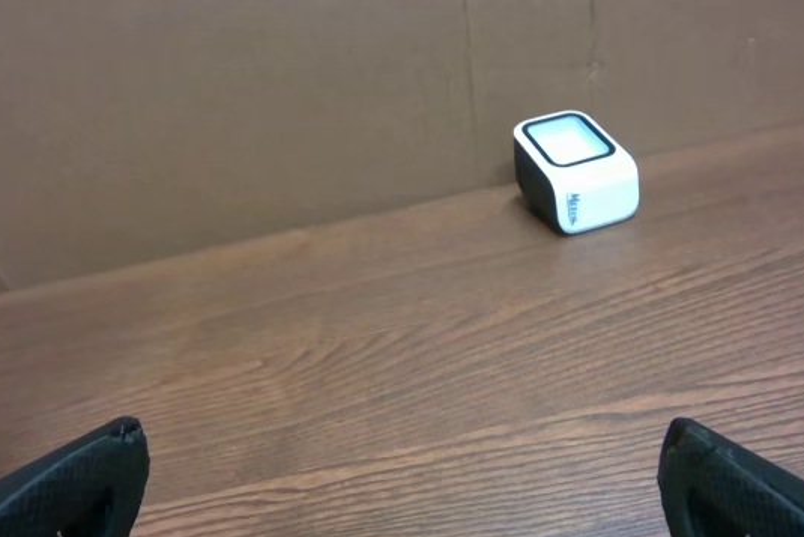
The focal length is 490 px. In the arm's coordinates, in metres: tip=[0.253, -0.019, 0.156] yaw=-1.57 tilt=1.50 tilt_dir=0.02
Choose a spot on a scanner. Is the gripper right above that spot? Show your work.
Scanner: pixel (574, 173)
Spot straight below the gripper: below the picture
Gap right in the picture ≈ 0.154 m
Gap up in the picture ≈ 0.383 m
Picture right, in the arm's axes = (cos(yaw), sin(yaw)) = (cos(-1.57), sin(-1.57)) = (0.001, -1.000)
Picture up, in the arm's axes = (-sin(yaw), cos(yaw)) = (1.000, 0.001)
Move = gap right × picture right + gap up × picture up = 0.154 × (0.001, -1.000) + 0.383 × (1.000, 0.001) = (0.383, -0.154) m
New position = tip + move = (0.253, -0.019) + (0.383, -0.154) = (0.636, -0.173) m
Distance to move = √(0.383² + (-0.154)²) = 0.413 m
Lined up (within 0.02 m)? 0.413 ≥ 0.02, so no
